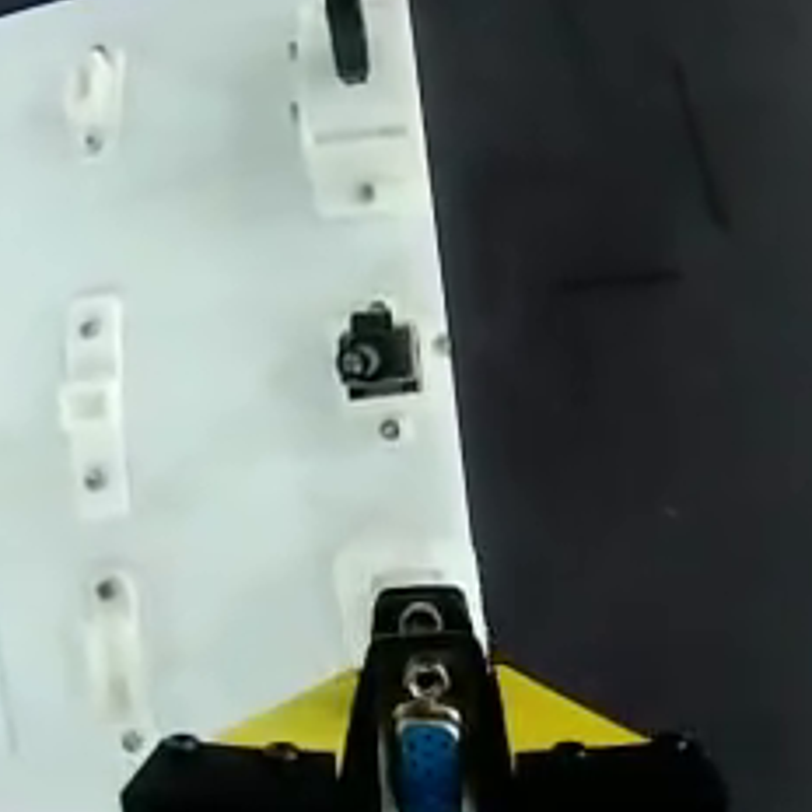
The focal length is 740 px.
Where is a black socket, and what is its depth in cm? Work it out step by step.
Position in the image: (379, 351)
Edges: (378, 302), (378, 397)
Apparent size = 397 - 302 = 95 px
Real size ~ 2.2 cm
Distance from the camera = focal length * real size / apparent size = 740 * 2.2 / 95 = 17.1 cm
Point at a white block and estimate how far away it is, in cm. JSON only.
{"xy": [365, 145], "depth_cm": 17.3}
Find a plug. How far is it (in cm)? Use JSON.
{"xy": [425, 796], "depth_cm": 9.4}
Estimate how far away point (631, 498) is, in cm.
19.6
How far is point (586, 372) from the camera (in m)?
0.198
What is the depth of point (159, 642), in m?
0.175
